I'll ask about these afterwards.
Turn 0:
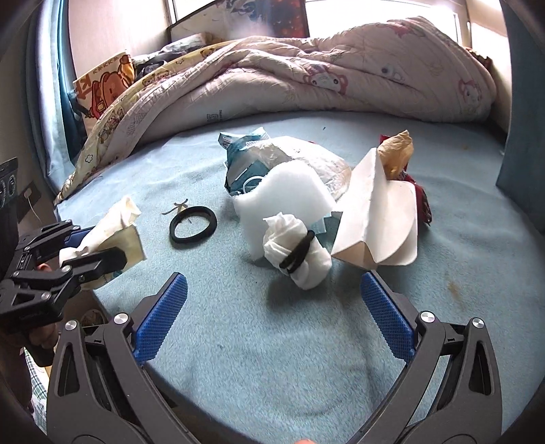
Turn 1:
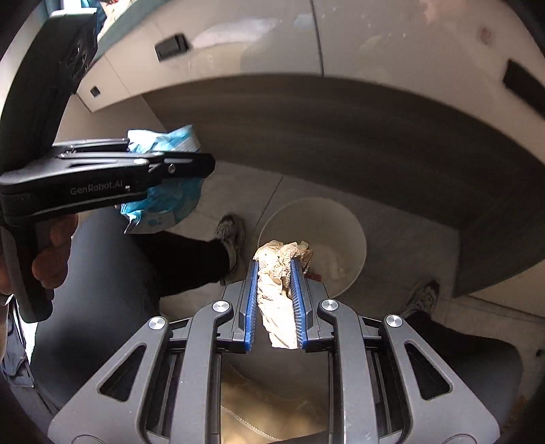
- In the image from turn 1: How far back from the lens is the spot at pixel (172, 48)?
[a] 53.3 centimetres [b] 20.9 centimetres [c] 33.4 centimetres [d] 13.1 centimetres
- b
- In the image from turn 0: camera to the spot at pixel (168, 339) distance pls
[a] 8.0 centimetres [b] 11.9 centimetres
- b
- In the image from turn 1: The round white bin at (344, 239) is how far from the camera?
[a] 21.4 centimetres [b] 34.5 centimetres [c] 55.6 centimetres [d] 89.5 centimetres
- c
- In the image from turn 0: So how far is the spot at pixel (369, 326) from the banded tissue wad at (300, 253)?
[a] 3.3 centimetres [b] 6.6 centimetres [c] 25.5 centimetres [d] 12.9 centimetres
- b
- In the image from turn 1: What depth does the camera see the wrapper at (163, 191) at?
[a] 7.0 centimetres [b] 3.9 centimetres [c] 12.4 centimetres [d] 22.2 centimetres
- c
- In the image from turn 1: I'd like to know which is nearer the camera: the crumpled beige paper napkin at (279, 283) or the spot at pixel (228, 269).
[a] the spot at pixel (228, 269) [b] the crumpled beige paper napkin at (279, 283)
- b
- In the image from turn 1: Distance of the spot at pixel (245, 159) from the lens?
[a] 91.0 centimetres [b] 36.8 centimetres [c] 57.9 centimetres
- a
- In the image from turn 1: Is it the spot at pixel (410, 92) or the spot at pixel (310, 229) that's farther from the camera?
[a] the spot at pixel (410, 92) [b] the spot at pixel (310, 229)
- b
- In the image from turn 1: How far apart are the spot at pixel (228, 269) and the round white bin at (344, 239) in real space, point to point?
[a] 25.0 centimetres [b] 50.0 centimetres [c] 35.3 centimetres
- c
